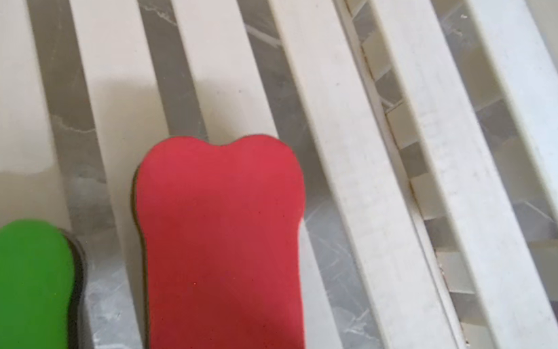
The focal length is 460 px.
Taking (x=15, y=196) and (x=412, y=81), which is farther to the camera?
(x=412, y=81)

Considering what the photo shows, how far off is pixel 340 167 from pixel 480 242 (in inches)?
1.66

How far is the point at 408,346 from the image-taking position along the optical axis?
0.423ft

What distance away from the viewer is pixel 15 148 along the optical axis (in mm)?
112

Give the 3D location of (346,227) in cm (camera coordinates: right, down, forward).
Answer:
(1.7, 1.4, 13.2)

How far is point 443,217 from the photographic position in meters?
0.14

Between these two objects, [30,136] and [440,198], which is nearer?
[30,136]

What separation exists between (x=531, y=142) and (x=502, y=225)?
0.99 inches

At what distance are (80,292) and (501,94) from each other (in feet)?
0.43

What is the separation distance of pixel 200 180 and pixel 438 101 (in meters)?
0.08

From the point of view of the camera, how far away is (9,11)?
0.12 metres

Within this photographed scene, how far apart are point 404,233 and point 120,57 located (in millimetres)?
92

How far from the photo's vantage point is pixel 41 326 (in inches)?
3.56

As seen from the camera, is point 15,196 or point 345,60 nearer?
point 15,196

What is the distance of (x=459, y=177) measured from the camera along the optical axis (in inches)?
5.52

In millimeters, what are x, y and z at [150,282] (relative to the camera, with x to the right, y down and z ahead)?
(-28, 22, 96)

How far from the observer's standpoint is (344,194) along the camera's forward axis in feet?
0.44

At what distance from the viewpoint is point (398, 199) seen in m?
0.14

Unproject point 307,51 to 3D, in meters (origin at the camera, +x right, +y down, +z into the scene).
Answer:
(0.008, -0.035, 0.139)

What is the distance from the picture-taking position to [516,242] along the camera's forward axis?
0.14m

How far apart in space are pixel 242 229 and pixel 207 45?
0.06 meters
